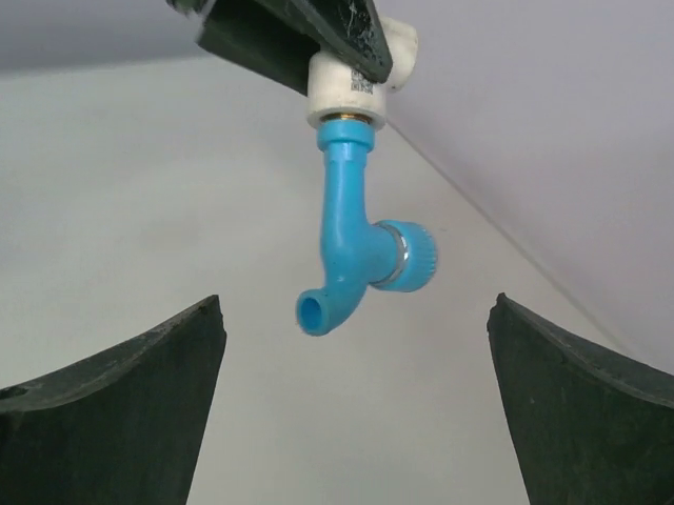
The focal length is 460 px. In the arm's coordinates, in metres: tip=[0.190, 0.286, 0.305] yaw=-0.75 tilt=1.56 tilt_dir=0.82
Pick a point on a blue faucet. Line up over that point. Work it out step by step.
Blue faucet: pixel (378, 255)
Spot straight below the gripper: (217, 486)
Gap right in the picture ~ 0.024 m
Gap up in the picture ~ 0.051 m
Picture right, in the arm's axes = (cos(yaw), sin(yaw)) = (cos(-0.75), sin(-0.75)) = (0.732, -0.682)
Picture up, in the arm's axes = (-sin(yaw), cos(yaw)) = (0.682, 0.732)
Move = gap right * picture right + gap up * picture up = 0.024 * (0.732, -0.682) + 0.051 * (0.682, 0.732) = (0.052, 0.021) m
Goal = tip + move = (0.190, 0.286) + (0.052, 0.021) = (0.242, 0.307) m
Length of the move = sqrt(0.052**2 + 0.021**2) = 0.056 m
Lined up already (within 0.02 m)? 0.056 >= 0.02, so no
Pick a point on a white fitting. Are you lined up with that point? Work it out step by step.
White fitting: pixel (343, 94)
Spot straight below the gripper: (217, 486)
Gap right in the picture ~ -0.011 m, ignoring height (the point only appears right of the landing spot because of the viewpoint)
Gap up in the picture ~ 0.097 m
Picture right, in the arm's axes = (cos(yaw), sin(yaw)) = (cos(-0.75), sin(-0.75)) = (0.732, -0.682)
Picture up, in the arm's axes = (-sin(yaw), cos(yaw)) = (0.682, 0.732)
Move = gap right * picture right + gap up * picture up = -0.011 * (0.732, -0.682) + 0.097 * (0.682, 0.732) = (0.058, 0.079) m
Goal = tip + move = (0.190, 0.286) + (0.058, 0.079) = (0.248, 0.365) m
Length of the move = sqrt(0.058**2 + 0.079**2) = 0.098 m
Lined up (within 0.02 m)? 0.098 >= 0.02, so no
